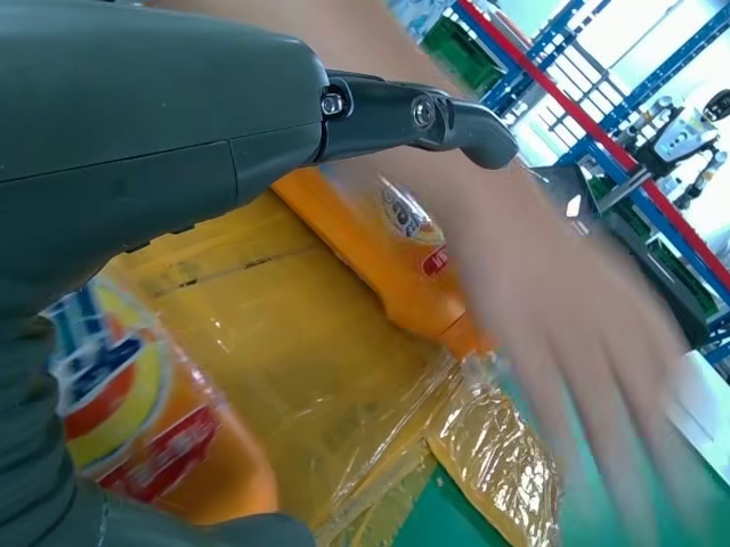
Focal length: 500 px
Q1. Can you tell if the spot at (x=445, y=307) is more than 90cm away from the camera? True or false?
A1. False

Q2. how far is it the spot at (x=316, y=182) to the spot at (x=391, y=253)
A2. 7.8cm

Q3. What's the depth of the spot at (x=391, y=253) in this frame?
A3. 37.9cm

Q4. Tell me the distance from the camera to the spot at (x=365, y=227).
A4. 37.8cm

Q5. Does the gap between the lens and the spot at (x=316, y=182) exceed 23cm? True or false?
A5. True

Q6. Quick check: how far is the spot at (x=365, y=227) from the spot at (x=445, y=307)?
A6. 8.8cm

